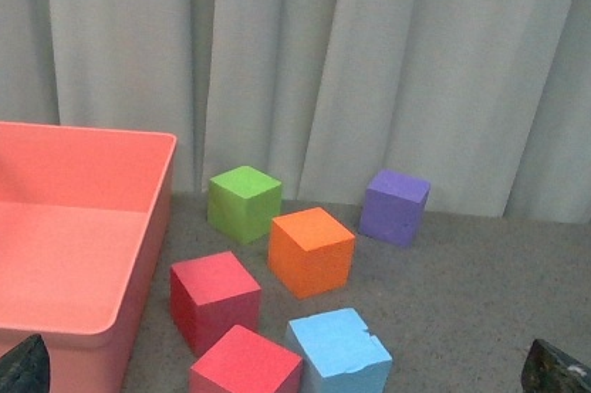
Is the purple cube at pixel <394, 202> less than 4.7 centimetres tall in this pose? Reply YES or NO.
NO
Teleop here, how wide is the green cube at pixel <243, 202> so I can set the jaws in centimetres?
8.3 centimetres
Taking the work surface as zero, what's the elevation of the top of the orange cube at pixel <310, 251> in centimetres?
6.2 centimetres
